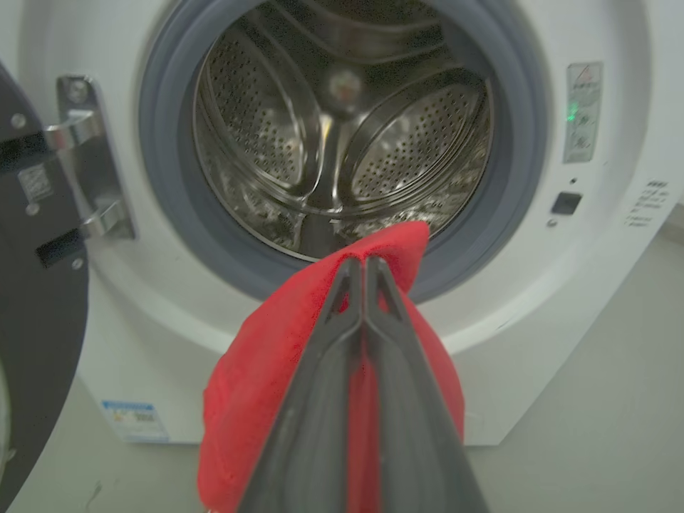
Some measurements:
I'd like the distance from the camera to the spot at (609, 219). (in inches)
Approx. 11.9 inches.
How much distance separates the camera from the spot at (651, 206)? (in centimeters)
Approx. 29.2 centimeters.
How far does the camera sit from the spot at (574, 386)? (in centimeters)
Approx. 70.6 centimeters.
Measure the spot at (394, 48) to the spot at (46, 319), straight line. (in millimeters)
Approx. 587 millimeters.
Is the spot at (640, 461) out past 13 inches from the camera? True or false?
True.
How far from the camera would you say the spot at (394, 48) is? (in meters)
Approx. 0.577 meters.
